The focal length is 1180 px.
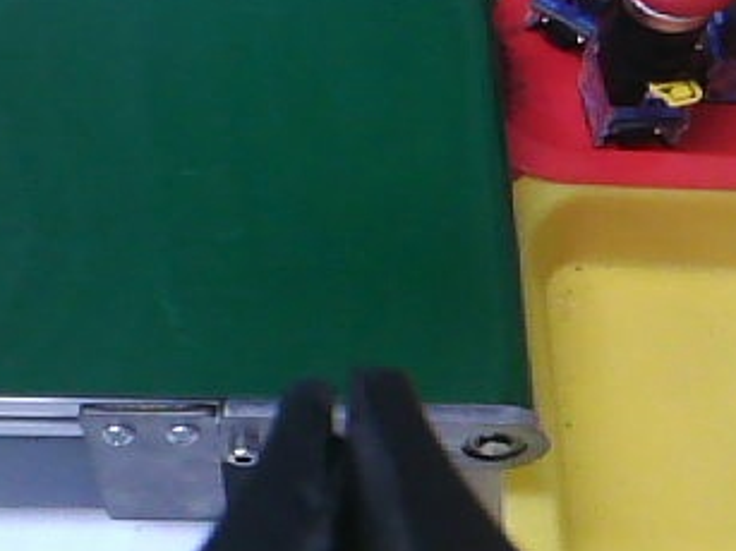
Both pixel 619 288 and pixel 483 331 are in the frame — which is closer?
pixel 483 331

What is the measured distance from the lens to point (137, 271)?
305 mm

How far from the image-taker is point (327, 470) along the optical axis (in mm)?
94

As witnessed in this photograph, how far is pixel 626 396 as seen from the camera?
37.3cm

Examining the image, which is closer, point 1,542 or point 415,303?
point 415,303

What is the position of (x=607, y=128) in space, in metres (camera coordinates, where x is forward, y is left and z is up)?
(0.406, -0.083, 0.051)

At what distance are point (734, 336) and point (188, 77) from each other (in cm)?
19.2

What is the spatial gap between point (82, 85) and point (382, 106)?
87 millimetres

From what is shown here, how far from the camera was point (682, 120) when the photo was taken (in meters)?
0.398

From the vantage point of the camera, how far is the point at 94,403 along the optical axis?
28.6 cm

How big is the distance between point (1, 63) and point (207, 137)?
6.6 centimetres

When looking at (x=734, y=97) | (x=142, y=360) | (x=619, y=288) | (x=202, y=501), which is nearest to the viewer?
(x=142, y=360)

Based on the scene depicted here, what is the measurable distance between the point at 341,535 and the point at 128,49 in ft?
0.906

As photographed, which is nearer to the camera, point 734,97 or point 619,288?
point 619,288

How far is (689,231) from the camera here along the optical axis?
38.7 cm

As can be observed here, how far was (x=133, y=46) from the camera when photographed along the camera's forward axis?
1.127ft

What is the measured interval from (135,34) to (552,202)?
140 millimetres

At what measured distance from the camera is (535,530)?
0.332 m

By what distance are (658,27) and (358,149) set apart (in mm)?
110

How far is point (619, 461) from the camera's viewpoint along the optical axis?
363mm

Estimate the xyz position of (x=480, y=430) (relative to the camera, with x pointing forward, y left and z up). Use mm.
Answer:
(292, -27, -37)

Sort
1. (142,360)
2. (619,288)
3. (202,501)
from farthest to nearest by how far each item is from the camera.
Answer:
(619,288) → (202,501) → (142,360)

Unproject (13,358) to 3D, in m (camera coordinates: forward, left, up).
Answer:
(0.289, 0.086, -0.020)
